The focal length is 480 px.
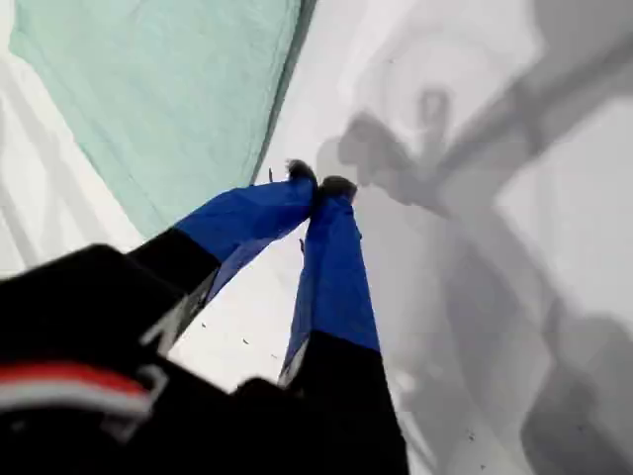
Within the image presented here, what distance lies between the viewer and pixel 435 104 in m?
0.183

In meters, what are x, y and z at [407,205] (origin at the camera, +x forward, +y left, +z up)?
(0.202, -0.039, 0.013)

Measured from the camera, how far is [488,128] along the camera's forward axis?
172 millimetres

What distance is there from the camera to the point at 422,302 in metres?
0.207

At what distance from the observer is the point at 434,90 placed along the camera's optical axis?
0.597 feet

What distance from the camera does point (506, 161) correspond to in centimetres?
17.1

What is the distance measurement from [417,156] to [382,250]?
0.046 metres

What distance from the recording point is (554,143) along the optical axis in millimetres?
159

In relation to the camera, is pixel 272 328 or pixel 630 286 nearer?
pixel 630 286

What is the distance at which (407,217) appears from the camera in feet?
0.665

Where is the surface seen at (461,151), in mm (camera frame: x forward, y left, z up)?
(181, -55, 32)

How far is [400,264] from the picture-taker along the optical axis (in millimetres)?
211

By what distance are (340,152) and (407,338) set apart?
8.9 cm

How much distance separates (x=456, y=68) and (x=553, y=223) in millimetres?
64

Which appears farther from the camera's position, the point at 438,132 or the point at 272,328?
the point at 272,328

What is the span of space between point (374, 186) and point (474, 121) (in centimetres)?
5.1

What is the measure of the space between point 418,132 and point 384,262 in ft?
0.196

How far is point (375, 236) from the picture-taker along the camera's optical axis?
8.53 inches

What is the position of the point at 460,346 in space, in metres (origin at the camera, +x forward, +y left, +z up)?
(0.201, -0.061, -0.045)
